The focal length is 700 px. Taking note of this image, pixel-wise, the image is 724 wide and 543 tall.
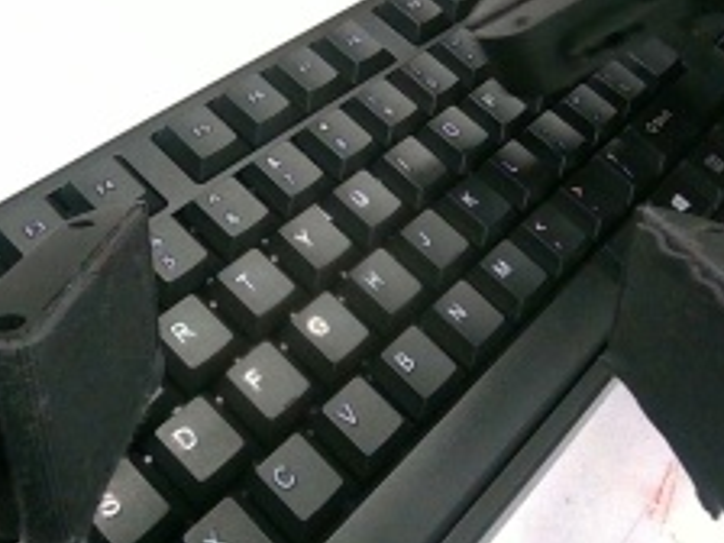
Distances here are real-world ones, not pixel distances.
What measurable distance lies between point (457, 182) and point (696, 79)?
0.330ft

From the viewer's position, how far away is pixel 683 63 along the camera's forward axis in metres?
0.243

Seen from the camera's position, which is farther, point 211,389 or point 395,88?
point 395,88

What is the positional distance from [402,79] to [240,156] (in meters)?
0.055

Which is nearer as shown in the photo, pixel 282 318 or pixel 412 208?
pixel 282 318

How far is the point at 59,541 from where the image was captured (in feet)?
0.255

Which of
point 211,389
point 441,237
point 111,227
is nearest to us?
point 111,227

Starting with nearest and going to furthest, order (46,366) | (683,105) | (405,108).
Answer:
(46,366) < (405,108) < (683,105)

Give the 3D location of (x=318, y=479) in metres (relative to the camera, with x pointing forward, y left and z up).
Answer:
(0.137, 0.009, -0.042)

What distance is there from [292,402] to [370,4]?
0.437 feet

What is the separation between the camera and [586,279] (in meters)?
0.181

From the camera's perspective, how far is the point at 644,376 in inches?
4.03

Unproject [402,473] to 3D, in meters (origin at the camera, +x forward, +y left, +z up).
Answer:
(0.143, -0.008, -0.042)

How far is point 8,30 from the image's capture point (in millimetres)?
210

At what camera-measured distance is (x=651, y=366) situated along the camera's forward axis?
0.101 metres

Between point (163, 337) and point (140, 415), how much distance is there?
46mm

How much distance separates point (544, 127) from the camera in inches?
8.07

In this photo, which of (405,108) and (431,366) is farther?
(405,108)

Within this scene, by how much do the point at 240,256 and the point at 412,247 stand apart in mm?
41

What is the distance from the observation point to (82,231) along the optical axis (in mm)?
97

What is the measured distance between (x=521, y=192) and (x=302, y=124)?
0.061 m

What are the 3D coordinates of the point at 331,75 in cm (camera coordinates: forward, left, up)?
(19.5, 0.9, 5.3)

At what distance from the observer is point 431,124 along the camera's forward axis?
0.640ft
